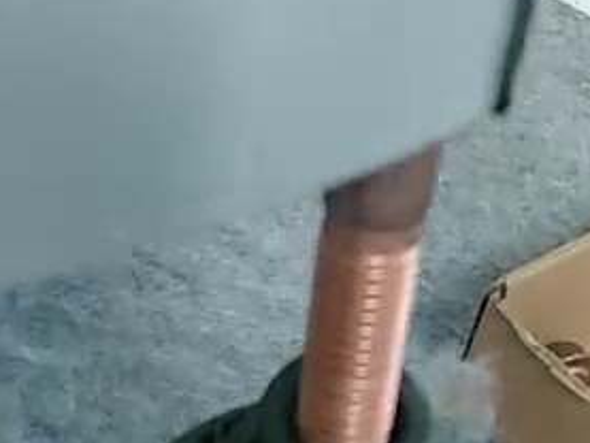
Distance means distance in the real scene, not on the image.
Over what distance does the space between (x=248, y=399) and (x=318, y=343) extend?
0.556 feet

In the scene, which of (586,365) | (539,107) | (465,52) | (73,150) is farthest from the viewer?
(539,107)

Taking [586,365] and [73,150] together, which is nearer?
[73,150]

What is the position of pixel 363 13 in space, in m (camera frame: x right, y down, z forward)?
(0.004, -0.013, 0.061)

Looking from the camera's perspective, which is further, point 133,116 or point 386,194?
point 386,194

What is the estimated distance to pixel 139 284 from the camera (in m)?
0.285

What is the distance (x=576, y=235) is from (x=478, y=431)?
0.246m

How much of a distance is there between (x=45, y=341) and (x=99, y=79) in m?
0.226

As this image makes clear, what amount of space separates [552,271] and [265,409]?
0.519 ft

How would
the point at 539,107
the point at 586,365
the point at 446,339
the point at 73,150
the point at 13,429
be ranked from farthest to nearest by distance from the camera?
the point at 539,107 → the point at 446,339 → the point at 586,365 → the point at 13,429 → the point at 73,150

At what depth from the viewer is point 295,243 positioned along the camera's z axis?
311 millimetres

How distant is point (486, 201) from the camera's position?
34.6 cm

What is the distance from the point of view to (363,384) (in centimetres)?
9.5

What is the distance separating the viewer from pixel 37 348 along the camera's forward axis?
0.858ft

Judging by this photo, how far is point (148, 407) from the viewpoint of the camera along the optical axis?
25.2 cm

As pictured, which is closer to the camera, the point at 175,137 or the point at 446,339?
the point at 175,137

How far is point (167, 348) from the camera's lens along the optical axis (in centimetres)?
26.8

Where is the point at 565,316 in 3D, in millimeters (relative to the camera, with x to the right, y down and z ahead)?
(77, 27, 268)

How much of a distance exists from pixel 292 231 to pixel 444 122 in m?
0.244

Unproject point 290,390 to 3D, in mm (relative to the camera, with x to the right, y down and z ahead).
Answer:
(0, 19, 107)

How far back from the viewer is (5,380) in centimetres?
25.2

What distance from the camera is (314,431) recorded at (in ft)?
0.322
